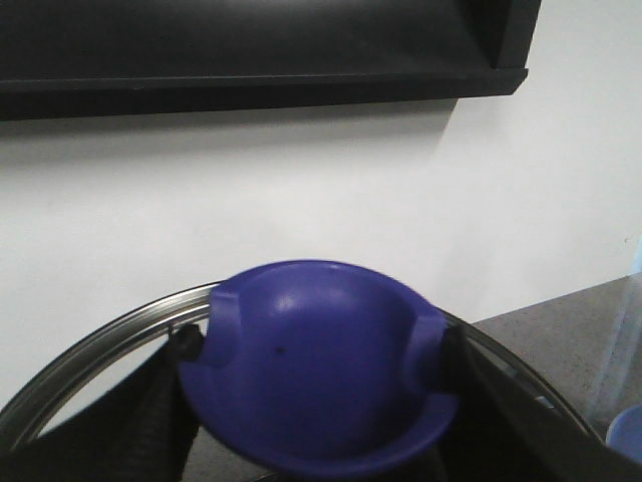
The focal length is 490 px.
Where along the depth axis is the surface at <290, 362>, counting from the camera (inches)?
Its depth is about 4.4 inches.

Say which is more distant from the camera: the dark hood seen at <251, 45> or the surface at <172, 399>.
That would be the dark hood seen at <251, 45>.

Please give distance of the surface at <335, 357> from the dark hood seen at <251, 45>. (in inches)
Estimated: 10.4 inches.

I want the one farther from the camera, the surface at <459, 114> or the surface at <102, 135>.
The surface at <459, 114>.

